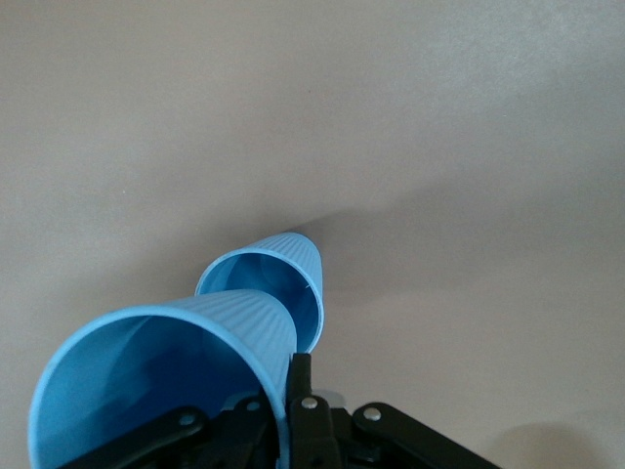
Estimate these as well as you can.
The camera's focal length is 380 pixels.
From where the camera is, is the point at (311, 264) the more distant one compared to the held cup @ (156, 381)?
Yes.

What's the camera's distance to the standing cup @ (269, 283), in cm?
Roughly 32.1 cm.

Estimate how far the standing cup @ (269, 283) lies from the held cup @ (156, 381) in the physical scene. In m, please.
Roughly 0.157 m.

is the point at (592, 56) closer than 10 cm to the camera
No.

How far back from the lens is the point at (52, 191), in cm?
Roughly 34.2 cm.

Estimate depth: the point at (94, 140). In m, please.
Roughly 0.326 m.

